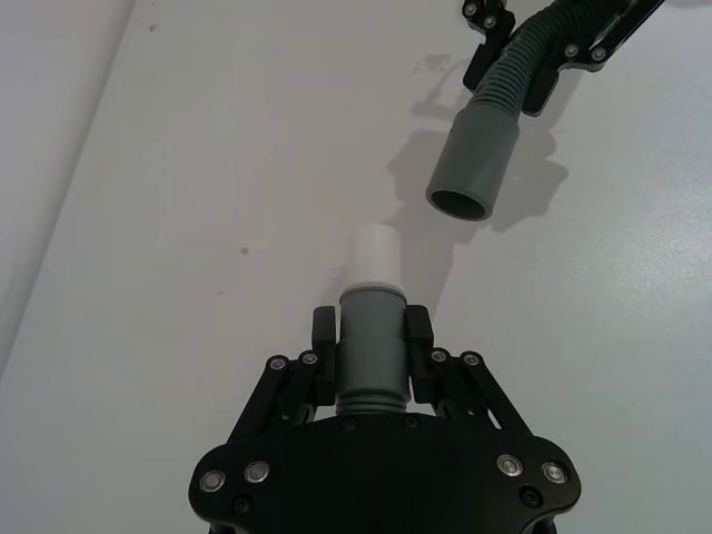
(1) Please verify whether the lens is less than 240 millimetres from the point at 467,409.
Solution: Yep
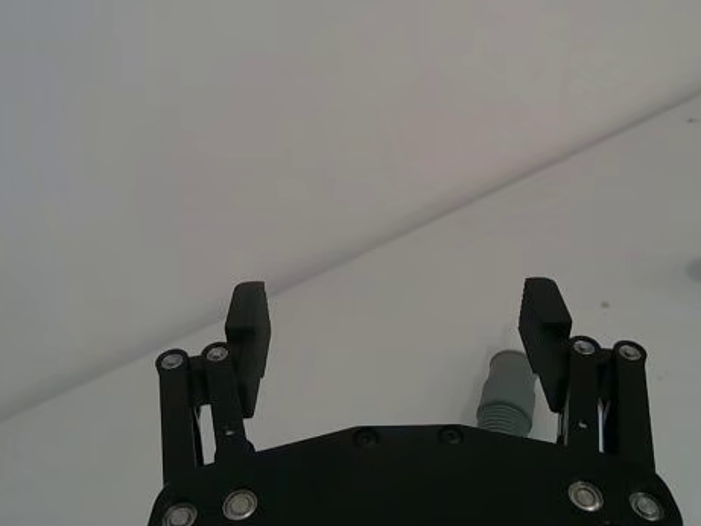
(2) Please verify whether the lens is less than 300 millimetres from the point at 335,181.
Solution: Nope
